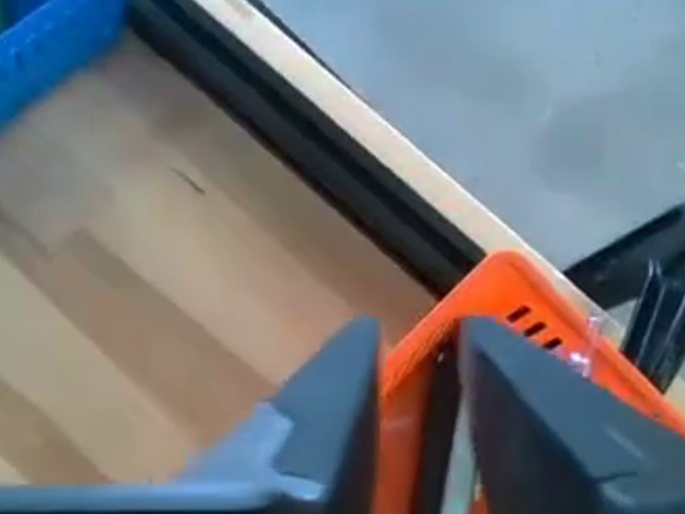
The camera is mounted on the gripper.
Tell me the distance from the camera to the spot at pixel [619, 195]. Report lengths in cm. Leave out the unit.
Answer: 125.8
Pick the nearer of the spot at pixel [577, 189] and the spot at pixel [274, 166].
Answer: spot at pixel [274, 166]
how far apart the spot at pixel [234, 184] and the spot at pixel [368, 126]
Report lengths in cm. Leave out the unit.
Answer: 5.7
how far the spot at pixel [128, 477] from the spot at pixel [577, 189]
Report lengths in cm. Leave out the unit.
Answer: 115.2
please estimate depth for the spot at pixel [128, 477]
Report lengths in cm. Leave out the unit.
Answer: 23.0
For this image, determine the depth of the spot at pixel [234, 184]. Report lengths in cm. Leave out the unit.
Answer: 26.4
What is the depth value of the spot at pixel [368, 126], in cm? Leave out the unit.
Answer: 25.4
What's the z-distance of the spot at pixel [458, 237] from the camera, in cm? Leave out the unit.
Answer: 24.6
